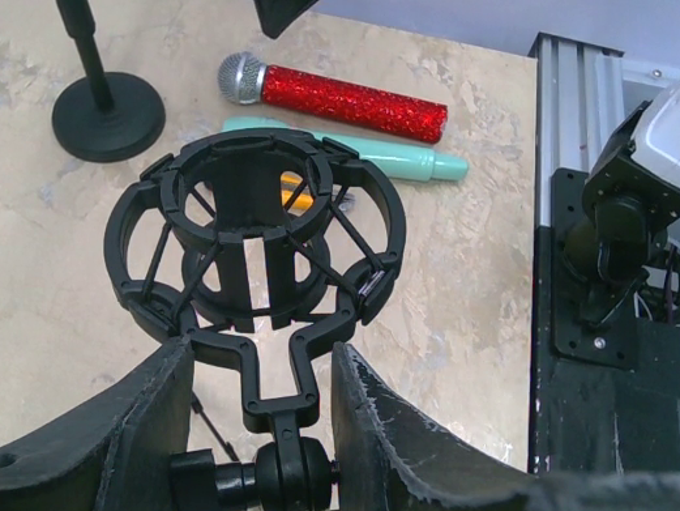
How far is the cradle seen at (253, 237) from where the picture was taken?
about 16.1 cm
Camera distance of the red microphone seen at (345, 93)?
about 56.1 cm
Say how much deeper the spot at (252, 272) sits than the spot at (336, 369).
about 4.2 cm
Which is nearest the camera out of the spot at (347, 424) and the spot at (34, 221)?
the spot at (347, 424)
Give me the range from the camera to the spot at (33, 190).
about 49.9 cm
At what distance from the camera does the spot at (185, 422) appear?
about 12.0 cm
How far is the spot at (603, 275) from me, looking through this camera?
about 47.3 cm
